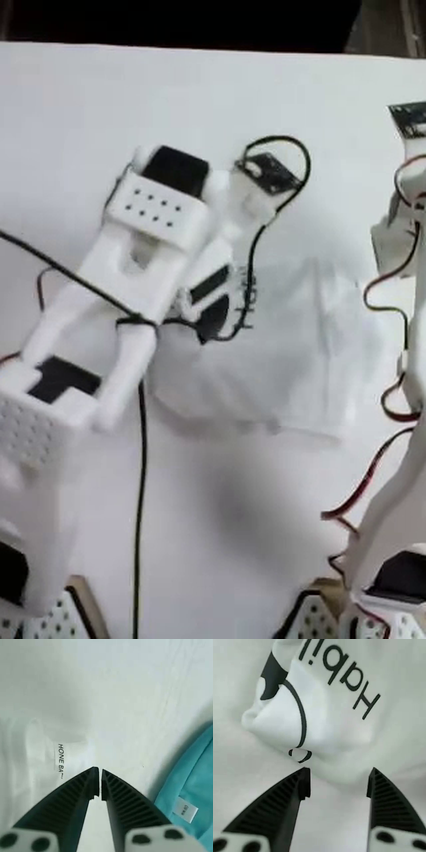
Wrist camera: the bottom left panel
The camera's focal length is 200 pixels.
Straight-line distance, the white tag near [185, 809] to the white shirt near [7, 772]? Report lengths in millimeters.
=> 143 mm.
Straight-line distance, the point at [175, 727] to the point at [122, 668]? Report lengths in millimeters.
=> 61 mm.
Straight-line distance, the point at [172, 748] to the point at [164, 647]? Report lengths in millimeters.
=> 76 mm.
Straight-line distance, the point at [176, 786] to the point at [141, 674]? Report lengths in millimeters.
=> 88 mm.
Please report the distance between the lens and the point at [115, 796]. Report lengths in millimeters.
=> 104 mm.
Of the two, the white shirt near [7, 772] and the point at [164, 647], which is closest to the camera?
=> The point at [164, 647].
